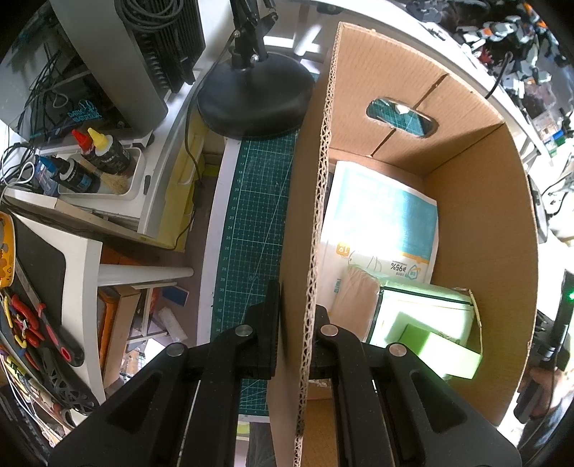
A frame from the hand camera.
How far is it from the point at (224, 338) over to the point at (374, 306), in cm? 10.2 cm
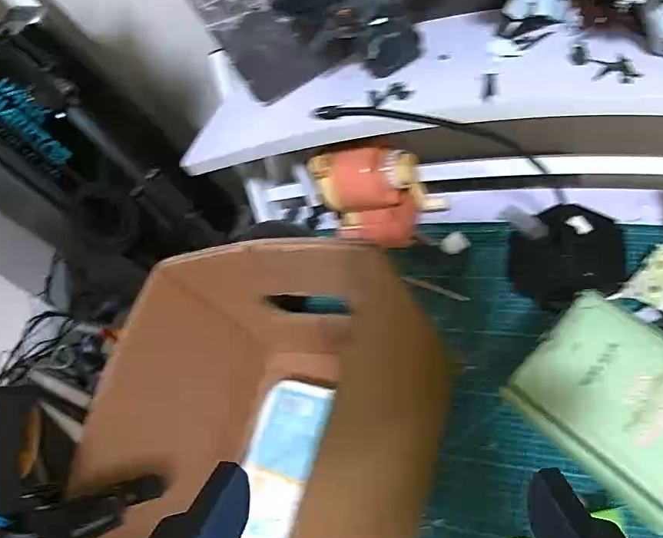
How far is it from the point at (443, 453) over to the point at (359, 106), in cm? 26.5 cm
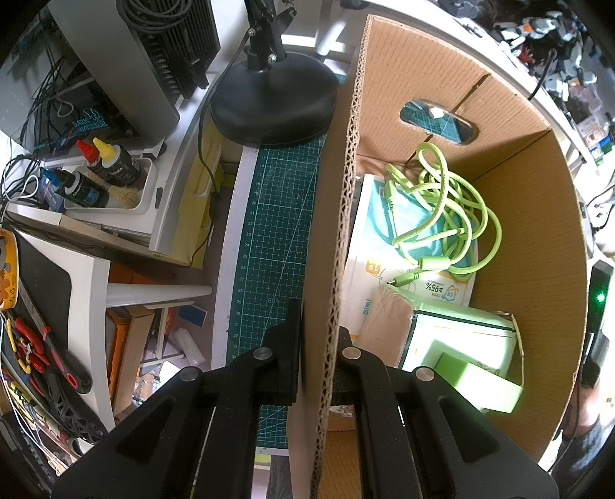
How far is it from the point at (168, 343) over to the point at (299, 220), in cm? 100.9 cm
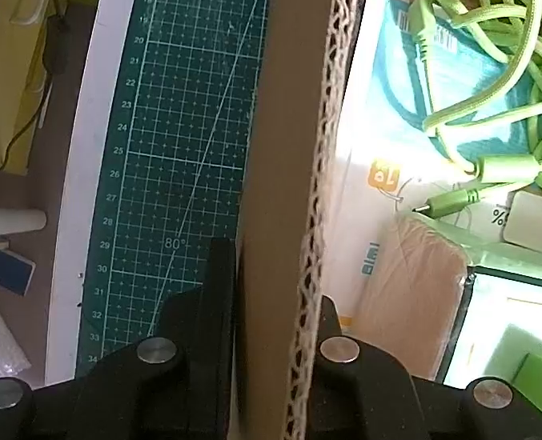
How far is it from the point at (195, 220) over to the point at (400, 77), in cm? 11.8 cm
